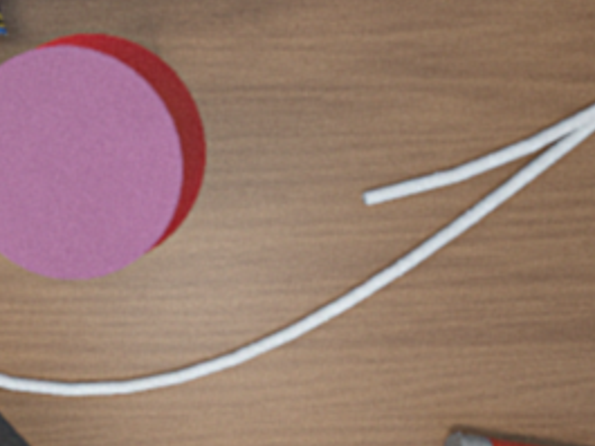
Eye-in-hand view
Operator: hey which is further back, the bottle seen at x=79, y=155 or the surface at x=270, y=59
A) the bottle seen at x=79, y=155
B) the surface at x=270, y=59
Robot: B) the surface at x=270, y=59
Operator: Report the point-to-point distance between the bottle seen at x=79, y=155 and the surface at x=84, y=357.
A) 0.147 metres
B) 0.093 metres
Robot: A) 0.147 metres
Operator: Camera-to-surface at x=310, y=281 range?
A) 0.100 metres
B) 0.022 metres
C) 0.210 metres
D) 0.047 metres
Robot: C) 0.210 metres
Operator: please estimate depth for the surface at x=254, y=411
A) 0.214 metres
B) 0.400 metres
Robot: A) 0.214 metres
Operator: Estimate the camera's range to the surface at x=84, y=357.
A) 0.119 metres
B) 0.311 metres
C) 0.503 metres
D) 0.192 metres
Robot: D) 0.192 metres
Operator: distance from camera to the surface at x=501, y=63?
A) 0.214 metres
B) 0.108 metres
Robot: A) 0.214 metres
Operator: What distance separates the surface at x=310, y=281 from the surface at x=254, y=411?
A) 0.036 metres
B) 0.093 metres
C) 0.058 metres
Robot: C) 0.058 metres
